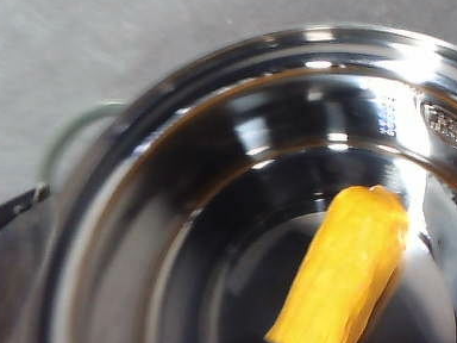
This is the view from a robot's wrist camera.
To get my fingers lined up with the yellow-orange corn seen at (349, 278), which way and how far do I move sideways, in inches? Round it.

Right: 2 in

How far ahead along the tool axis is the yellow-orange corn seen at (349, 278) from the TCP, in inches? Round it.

3 in

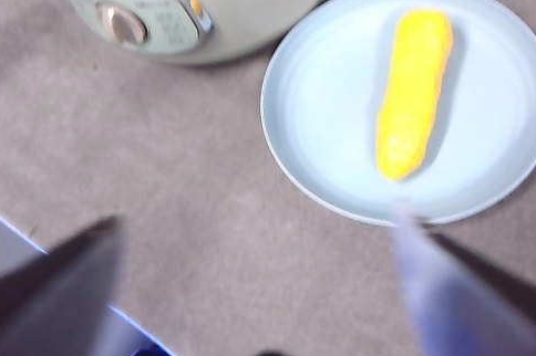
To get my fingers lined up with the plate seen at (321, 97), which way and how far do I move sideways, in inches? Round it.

Right: 2 in

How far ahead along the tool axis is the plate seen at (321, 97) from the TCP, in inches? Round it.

10 in

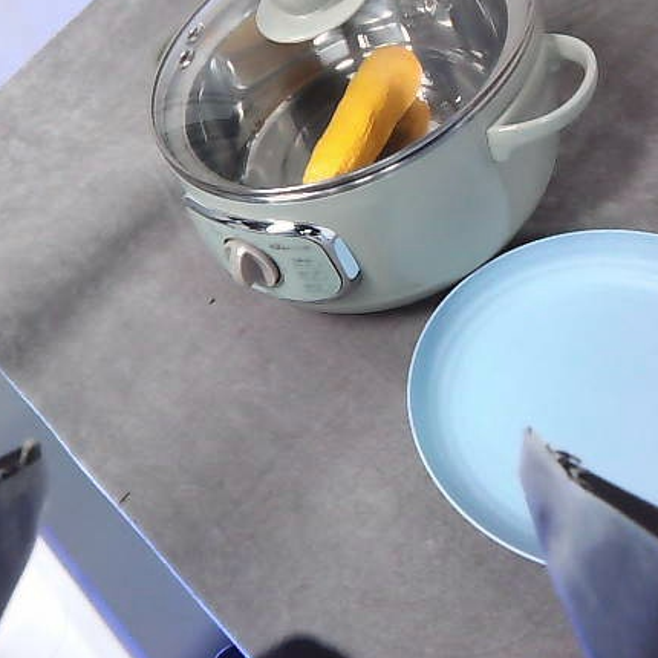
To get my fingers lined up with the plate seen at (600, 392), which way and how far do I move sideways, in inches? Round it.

Right: 7 in

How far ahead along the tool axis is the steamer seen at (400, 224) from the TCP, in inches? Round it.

10 in

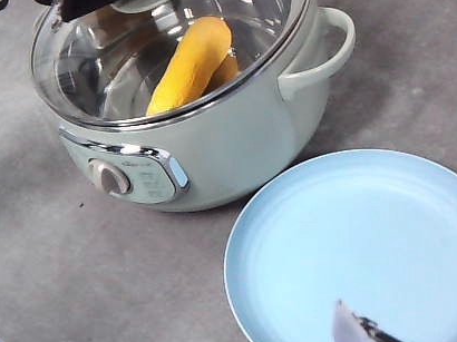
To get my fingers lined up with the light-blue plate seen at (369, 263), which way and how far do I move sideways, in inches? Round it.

Right: 6 in

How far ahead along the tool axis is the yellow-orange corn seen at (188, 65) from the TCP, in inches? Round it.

14 in

